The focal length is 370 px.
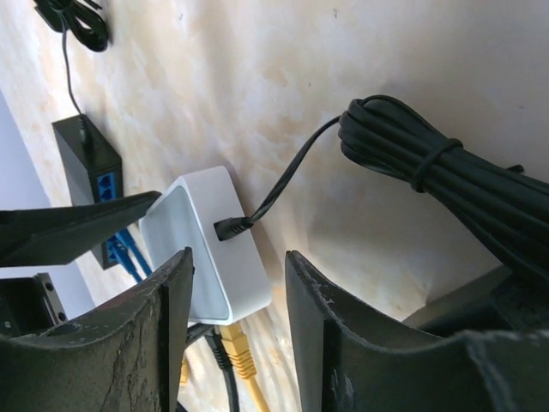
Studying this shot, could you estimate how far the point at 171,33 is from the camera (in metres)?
0.168

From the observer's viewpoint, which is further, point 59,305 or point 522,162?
point 59,305

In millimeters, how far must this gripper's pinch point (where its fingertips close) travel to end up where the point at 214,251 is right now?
14

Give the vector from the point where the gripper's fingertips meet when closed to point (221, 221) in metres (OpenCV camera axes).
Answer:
(-0.008, -0.015, 0.011)

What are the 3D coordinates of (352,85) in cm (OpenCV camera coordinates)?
(2.3, -3.6, 11.3)

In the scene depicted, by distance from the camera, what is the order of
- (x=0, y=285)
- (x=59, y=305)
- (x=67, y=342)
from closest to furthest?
(x=67, y=342), (x=0, y=285), (x=59, y=305)

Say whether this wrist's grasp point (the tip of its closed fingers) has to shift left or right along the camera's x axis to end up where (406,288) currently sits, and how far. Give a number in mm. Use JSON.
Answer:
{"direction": "right", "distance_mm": 59}

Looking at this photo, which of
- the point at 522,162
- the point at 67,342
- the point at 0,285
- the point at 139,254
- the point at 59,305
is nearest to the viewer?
the point at 67,342

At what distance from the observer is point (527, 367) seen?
3.4 centimetres

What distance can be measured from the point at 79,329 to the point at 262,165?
10.3 centimetres

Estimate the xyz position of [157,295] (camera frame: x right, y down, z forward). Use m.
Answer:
(-0.030, 0.023, 0.093)

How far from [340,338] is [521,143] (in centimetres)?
6.2

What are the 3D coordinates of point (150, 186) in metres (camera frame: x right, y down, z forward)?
(-0.089, -0.014, 0.258)

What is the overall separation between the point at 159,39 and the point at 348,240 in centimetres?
13.3

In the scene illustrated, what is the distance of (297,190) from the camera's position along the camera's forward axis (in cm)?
14.8

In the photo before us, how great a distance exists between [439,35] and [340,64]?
1.16 inches

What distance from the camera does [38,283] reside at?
20.7cm

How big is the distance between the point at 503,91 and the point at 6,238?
0.637 ft

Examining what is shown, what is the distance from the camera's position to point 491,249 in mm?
87

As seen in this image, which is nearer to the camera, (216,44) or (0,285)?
(216,44)

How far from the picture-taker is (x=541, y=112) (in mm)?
83

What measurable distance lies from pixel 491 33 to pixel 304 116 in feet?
0.196

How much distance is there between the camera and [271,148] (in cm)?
15.0

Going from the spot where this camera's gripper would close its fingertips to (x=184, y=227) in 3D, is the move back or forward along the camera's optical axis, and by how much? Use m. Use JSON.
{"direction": "forward", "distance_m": 0.025}

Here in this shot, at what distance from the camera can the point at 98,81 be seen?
0.255 metres

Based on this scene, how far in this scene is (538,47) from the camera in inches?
3.11
